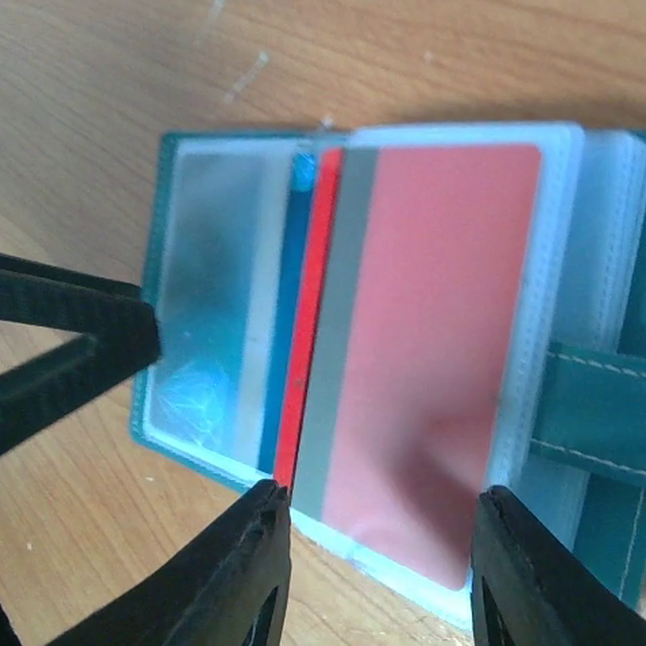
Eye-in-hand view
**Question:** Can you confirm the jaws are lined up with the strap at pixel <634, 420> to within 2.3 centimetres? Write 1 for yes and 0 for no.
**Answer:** 0

